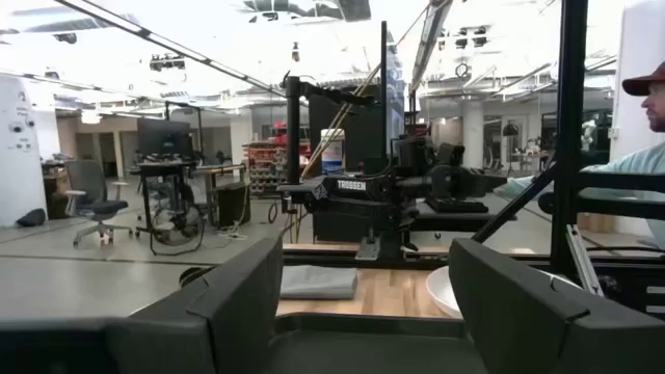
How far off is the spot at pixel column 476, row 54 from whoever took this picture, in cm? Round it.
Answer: 479 cm
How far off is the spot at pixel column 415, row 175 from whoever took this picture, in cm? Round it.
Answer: 69 cm
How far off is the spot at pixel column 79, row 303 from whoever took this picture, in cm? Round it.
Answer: 251 cm
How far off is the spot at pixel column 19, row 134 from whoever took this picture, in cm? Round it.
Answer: 423 cm
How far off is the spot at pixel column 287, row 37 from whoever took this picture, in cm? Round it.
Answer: 485 cm
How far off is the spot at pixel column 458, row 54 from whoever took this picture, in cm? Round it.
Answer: 480 cm
